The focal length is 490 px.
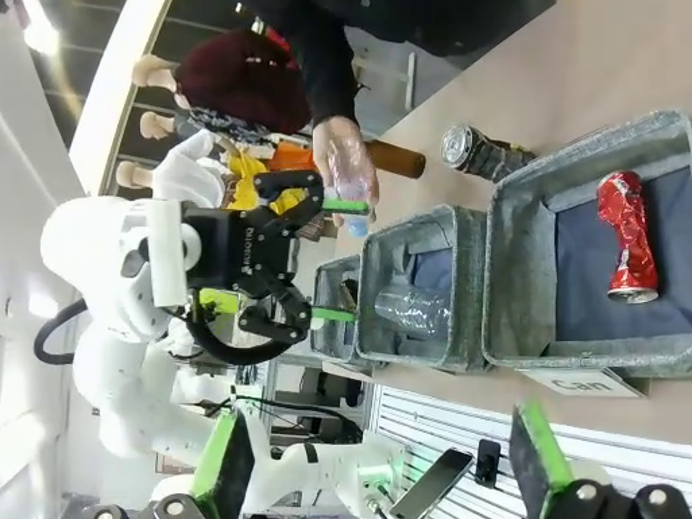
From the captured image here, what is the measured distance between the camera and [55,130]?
3.441 metres

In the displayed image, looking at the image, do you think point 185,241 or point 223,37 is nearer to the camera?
point 185,241

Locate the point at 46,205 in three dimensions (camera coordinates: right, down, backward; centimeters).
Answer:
(-255.4, -49.6, -362.9)

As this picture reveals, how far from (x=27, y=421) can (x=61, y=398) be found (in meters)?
1.274

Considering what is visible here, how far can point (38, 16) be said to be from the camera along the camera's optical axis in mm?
3634

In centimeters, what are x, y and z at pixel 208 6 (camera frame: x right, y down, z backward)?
(-189.7, -348.3, -592.2)

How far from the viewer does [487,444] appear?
2.631 feet

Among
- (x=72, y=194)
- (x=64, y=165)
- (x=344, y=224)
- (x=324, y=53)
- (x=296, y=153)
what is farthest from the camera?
(x=72, y=194)

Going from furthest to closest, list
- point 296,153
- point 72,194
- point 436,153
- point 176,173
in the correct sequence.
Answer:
point 72,194, point 296,153, point 176,173, point 436,153

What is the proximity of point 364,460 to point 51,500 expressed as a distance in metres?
4.911

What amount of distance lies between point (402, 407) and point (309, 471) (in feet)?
0.874

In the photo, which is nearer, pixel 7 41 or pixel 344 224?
pixel 344 224

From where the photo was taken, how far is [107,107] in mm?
5406

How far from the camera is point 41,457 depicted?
151.51 inches

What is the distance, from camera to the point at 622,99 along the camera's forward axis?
48.7 cm

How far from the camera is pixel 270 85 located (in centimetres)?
211.5

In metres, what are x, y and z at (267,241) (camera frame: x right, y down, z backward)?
(-0.068, -0.016, -0.422)

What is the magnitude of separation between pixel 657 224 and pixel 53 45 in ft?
17.489

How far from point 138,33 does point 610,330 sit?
22.111 feet

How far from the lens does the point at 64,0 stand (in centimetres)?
446.1

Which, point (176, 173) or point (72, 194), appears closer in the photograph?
point (176, 173)

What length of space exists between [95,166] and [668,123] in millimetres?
6036

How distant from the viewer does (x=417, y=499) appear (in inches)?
28.88
